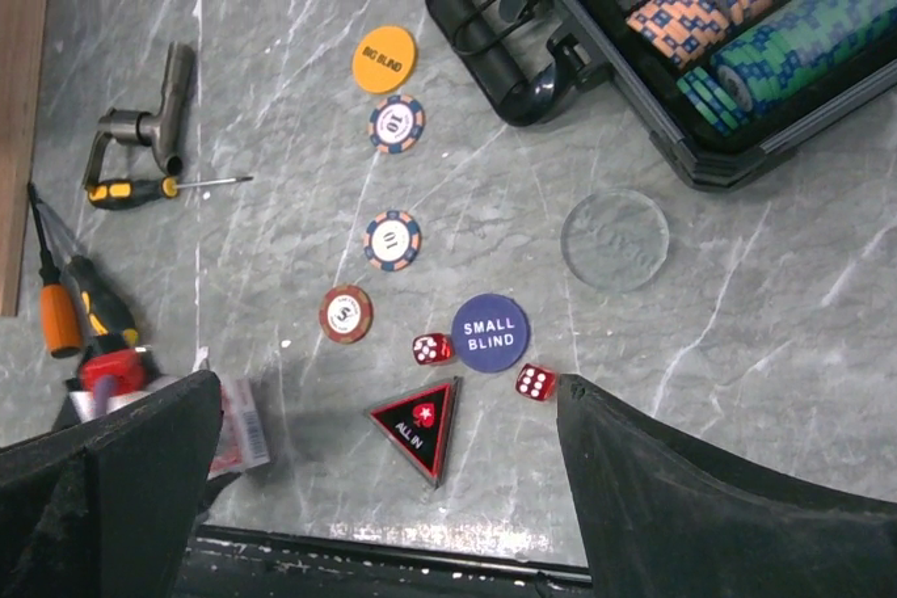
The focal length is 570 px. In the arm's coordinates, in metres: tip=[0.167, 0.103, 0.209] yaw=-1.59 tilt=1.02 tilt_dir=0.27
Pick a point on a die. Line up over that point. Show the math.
Die: at (534, 386)
Where the gripper would land: (550, 371)
Offset right in the picture ≈ -0.006 m
Offset up in the picture ≈ -0.008 m
Picture right, in the arm's axes = (cos(yaw), sin(yaw)) = (cos(-1.59), sin(-1.59)) = (-0.019, -1.000)
Picture up, in the arm's axes = (-sin(yaw), cos(yaw)) = (1.000, -0.019)
Move = offset right × picture right + offset up × picture up = -0.006 × (-0.019, -1.000) + (-0.008) × (1.000, -0.019) = (-0.008, 0.006) m
New position = tip + move = (0.167, 0.103) + (-0.008, 0.006) = (0.159, 0.109) m
Length of the move = √((-0.008)² + 0.006²) = 0.010 m
Lined up to begin with (within 0.02 m)? 0.010 < 0.02, so yes
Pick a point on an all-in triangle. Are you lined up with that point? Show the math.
All-in triangle: at (415, 416)
Where the gripper would land: (550, 371)
Offset right in the picture ≈ -0.084 m
Offset up in the picture ≈ -0.029 m
Picture right, in the arm's axes = (cos(yaw), sin(yaw)) = (cos(-1.59), sin(-1.59)) = (-0.019, -1.000)
Picture up, in the arm's axes = (-sin(yaw), cos(yaw)) = (1.000, -0.019)
Move = offset right × picture right + offset up × picture up = -0.084 × (-0.019, -1.000) + (-0.029) × (1.000, -0.019) = (-0.027, 0.085) m
New position = tip + move = (0.167, 0.103) + (-0.027, 0.085) = (0.140, 0.188) m
Length of the move = √((-0.027)² + 0.085²) = 0.089 m
Lined up (within 0.02 m)? 0.089 ≥ 0.02, so no
